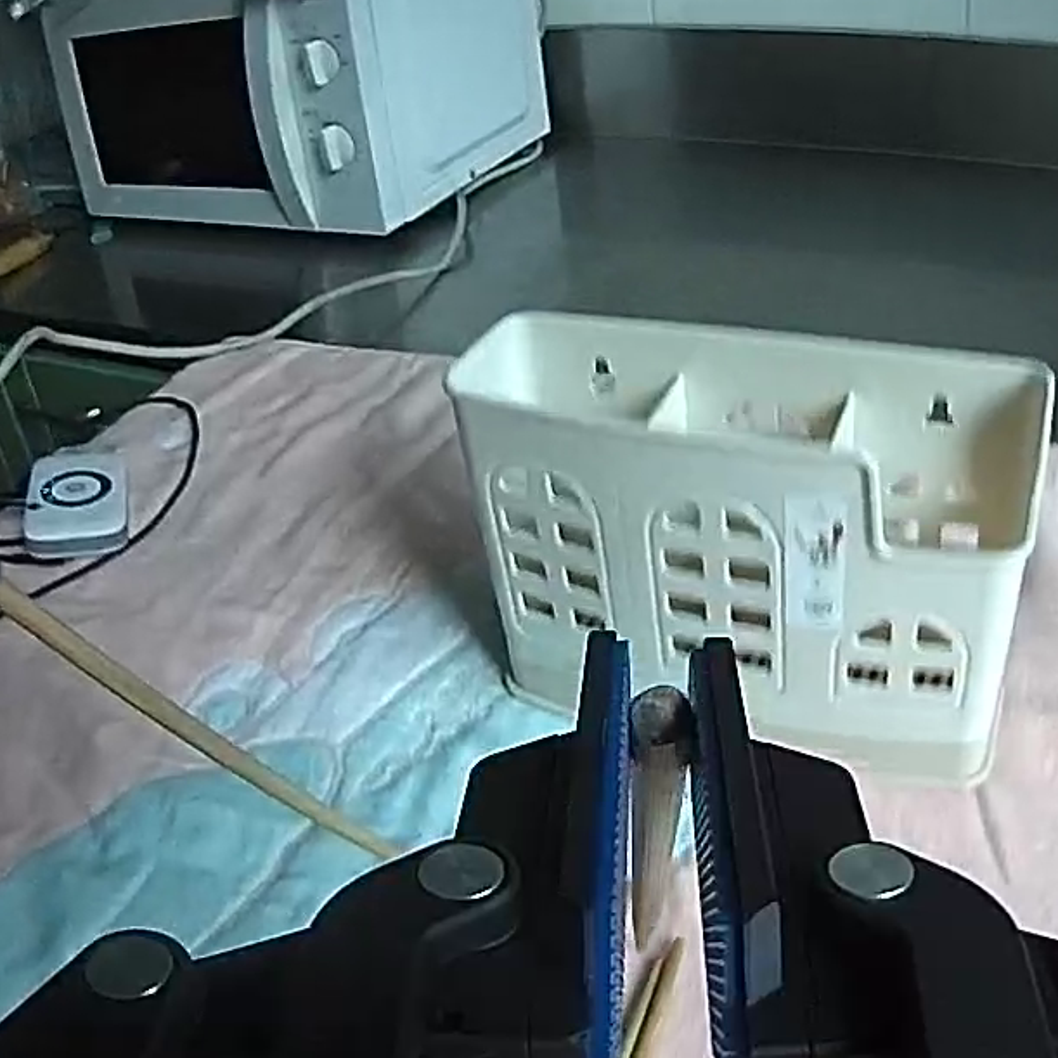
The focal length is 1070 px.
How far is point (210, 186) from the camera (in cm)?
95.5
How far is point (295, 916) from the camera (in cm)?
32.9
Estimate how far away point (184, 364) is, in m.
0.771
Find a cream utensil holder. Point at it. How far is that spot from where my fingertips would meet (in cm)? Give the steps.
Where the fingertips would meet: pixel (652, 695), depth ≈ 12.9 cm
Cream utensil holder: pixel (754, 541), depth ≈ 32.8 cm
Ahead = object depth - fingertip depth = 32.8 - 12.9 = 19.9 cm
Right of the fingertips ≈ 3.3 cm
Down from the fingertips ≈ 0.7 cm
Distance = sqrt(ahead^2 + right^2 + down^2) = sqrt(19.9^2 + 3.3^2 + 0.7^2) = 20.2 cm
